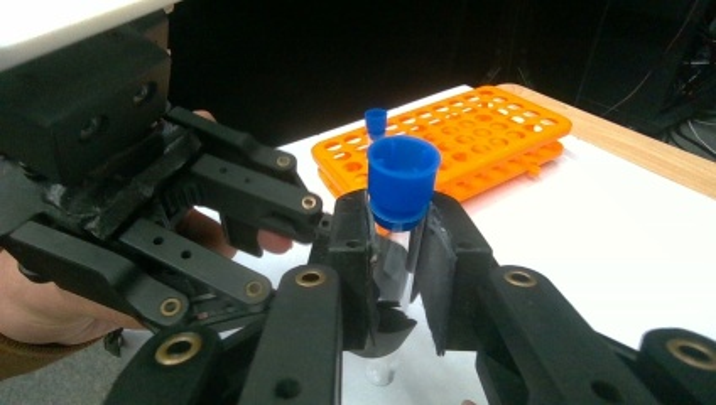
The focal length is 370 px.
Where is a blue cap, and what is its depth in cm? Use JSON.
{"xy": [404, 157], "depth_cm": 7.4}
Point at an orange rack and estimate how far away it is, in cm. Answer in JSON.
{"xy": [493, 132], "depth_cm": 36.3}
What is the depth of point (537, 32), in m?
1.353
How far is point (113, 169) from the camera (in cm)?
12.5
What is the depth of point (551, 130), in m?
0.355
